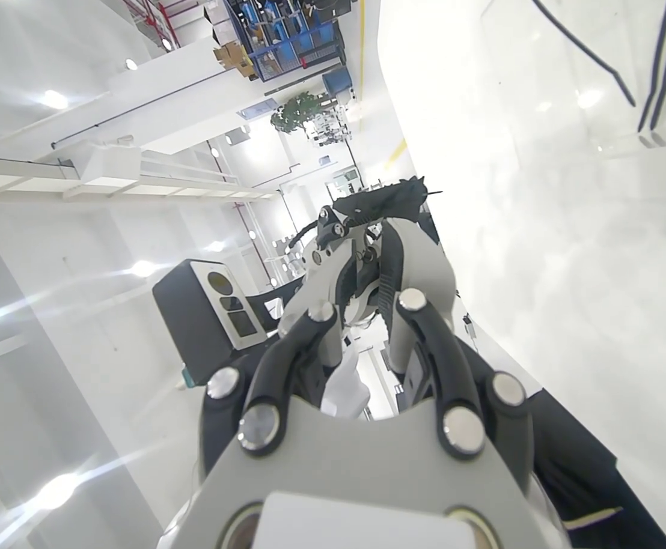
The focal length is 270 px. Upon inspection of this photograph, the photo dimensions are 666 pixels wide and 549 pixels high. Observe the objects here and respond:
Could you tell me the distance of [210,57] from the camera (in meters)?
4.18

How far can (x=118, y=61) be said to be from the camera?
4379 millimetres

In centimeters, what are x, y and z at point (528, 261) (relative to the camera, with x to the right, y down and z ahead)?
(19.7, -1.4, 24.7)

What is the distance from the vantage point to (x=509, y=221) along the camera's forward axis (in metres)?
0.25

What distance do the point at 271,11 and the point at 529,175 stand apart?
4.98 meters

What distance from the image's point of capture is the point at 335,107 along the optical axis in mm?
5017

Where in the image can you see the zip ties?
(665,29)

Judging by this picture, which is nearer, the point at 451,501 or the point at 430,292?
the point at 451,501

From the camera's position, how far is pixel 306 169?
5814mm

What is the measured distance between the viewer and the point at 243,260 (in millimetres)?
6287

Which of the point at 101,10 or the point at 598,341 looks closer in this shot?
the point at 598,341

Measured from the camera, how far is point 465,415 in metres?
0.06

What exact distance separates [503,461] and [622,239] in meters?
0.17

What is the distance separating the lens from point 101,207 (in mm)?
4504

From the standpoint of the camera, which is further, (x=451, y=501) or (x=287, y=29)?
(x=287, y=29)

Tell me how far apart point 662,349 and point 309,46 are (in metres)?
5.35

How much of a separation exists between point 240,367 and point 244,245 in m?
6.73

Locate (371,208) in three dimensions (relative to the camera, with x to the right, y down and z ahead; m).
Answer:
(0.024, -0.041, 0.157)
